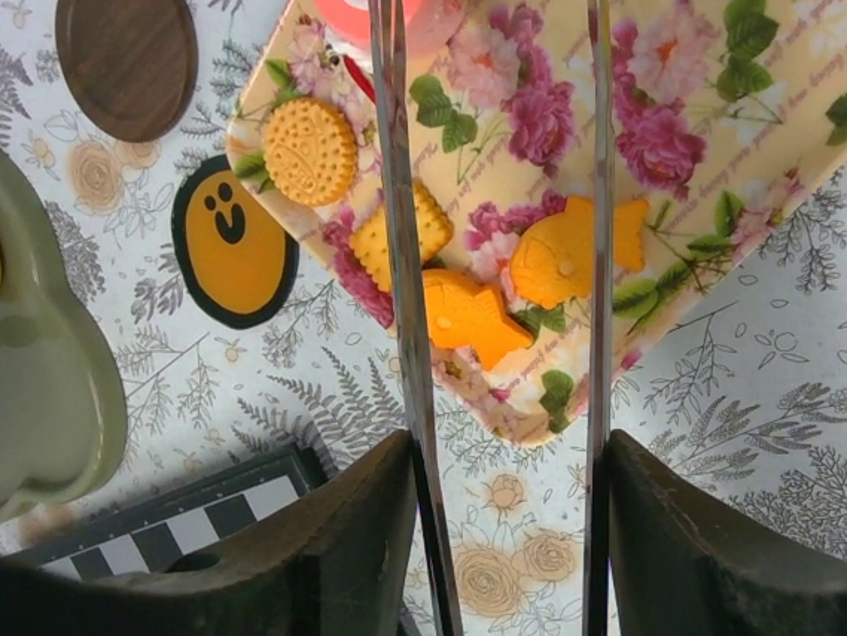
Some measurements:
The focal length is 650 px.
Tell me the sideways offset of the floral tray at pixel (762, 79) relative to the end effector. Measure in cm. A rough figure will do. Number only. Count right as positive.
9
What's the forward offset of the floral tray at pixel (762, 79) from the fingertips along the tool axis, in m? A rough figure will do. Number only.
0.14
